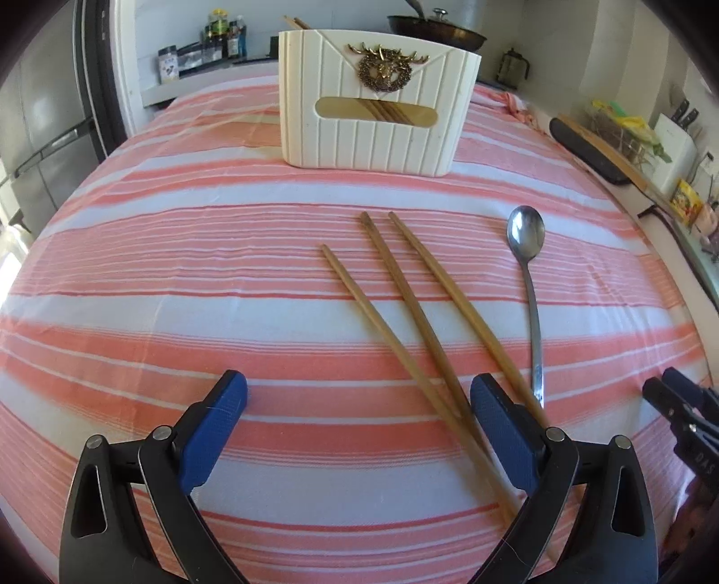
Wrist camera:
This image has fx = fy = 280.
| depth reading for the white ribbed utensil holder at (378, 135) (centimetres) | 19.5 |
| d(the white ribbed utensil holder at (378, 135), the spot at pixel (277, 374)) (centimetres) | 18.9 |
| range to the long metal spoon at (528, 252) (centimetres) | 17.2 |
